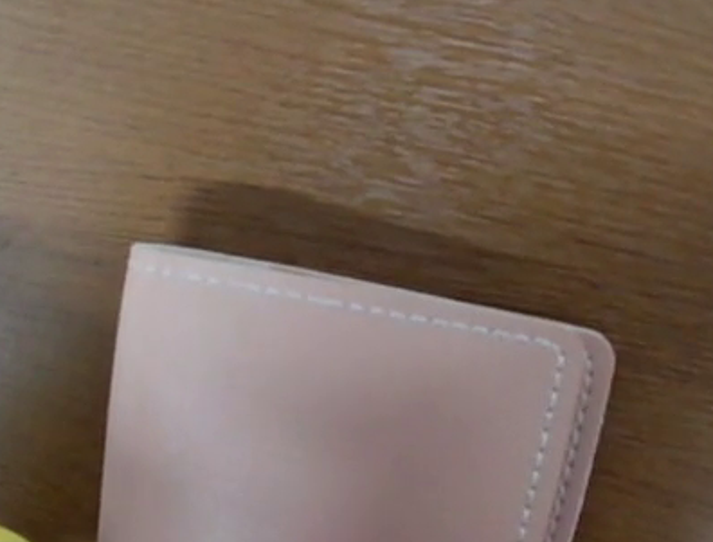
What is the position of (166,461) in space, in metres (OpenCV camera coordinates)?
(-0.032, 0.031, 0.120)

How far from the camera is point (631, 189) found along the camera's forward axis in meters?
0.116

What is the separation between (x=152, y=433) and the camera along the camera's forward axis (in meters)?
0.121

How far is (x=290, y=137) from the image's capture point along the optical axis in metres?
0.130

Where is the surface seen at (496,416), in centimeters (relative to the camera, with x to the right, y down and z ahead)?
(2.1, 2.2, 11.1)

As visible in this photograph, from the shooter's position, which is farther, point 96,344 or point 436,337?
point 96,344

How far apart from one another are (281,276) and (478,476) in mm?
42

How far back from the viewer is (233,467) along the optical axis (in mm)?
117

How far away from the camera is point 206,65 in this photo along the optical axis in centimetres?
13.4

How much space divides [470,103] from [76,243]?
78mm

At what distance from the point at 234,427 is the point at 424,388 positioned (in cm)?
3.0

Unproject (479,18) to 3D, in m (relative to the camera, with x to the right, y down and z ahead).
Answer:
(0.020, -0.043, 0.122)

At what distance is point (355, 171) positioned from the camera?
0.127 meters

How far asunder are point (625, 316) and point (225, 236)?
0.227ft

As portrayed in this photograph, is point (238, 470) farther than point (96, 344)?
No

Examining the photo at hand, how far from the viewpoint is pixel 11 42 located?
0.475ft

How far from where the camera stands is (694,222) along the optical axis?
0.374 ft

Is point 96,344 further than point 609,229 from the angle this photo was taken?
Yes

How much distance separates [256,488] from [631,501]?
6.2 cm

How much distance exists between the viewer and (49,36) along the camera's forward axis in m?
0.143
